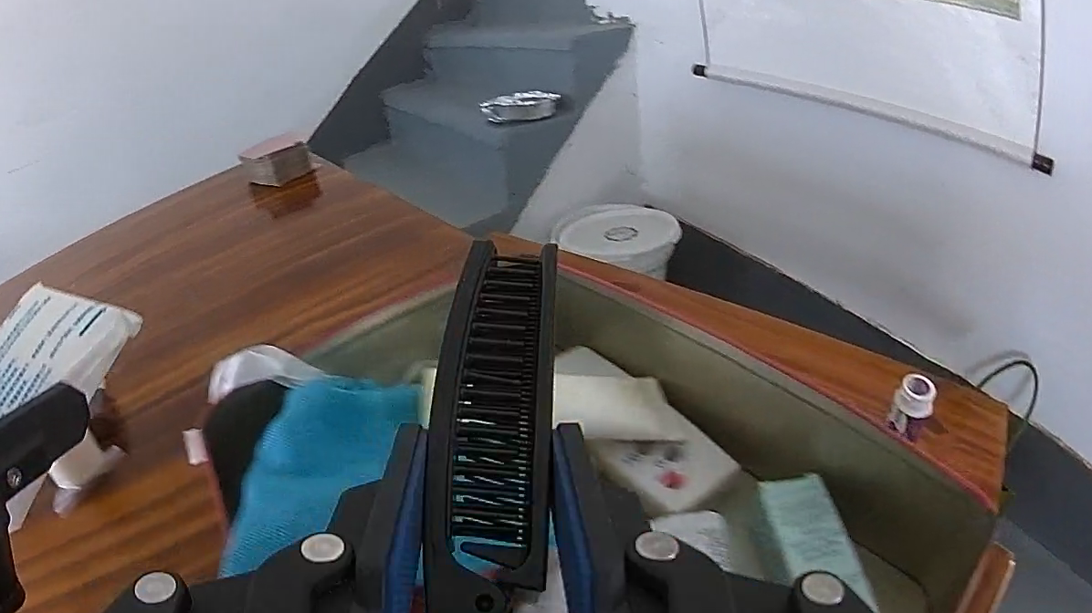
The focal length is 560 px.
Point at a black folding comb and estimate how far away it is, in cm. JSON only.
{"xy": [493, 403], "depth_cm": 12.3}
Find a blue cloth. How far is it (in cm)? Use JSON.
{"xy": [314, 451], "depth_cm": 18.3}
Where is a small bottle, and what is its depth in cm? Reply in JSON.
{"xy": [910, 400], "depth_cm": 48.6}
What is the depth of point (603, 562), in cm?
7.4
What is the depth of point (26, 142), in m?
1.406
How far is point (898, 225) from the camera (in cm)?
84.4
